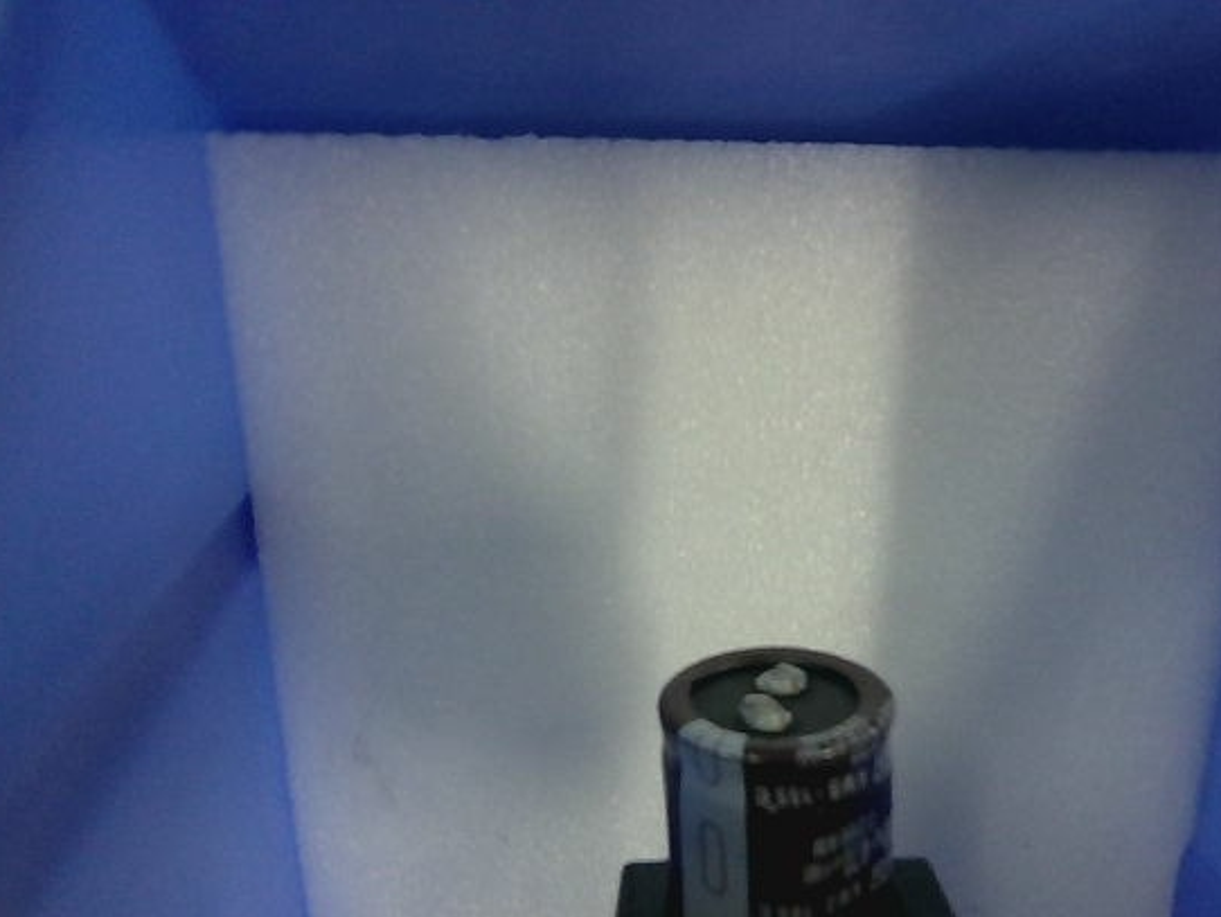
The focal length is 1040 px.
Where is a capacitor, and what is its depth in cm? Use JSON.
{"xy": [773, 731], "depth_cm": 13.6}
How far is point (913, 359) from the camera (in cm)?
20.3
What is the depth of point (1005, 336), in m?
0.20
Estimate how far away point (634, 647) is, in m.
0.21
